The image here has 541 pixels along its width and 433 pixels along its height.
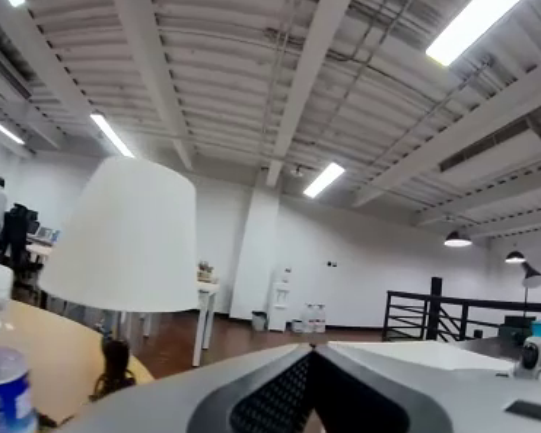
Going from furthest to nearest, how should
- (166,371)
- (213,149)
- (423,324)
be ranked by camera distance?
(213,149), (423,324), (166,371)

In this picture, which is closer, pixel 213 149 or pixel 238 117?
pixel 238 117

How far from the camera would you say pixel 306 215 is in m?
4.10

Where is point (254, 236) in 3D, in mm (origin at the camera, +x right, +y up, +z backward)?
(-277, -346, -3770)

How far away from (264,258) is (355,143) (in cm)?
232.1

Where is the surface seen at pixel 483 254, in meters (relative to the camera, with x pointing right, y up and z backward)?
(5.822, -0.943, -4.324)

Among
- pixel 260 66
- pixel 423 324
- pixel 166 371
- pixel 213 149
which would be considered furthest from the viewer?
pixel 213 149

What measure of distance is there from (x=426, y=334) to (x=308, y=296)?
6.954 ft

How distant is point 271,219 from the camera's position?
387.0 cm

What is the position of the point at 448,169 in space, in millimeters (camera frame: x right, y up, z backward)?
(2261, 663, -2281)

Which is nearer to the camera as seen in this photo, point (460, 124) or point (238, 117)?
point (460, 124)

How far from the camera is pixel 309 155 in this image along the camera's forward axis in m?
3.37

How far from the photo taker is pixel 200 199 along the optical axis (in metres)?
3.95

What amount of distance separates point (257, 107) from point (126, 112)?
2082 millimetres

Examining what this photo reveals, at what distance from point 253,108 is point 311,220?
2266 millimetres

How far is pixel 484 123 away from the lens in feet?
4.82

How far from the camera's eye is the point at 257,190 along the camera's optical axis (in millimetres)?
3943

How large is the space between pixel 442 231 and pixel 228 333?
205.85 inches

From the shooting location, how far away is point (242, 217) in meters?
3.99

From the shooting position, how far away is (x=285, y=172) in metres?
4.09

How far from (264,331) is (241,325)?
0.41 meters

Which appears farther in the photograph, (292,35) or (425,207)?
(425,207)

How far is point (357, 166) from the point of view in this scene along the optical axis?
3.36 metres
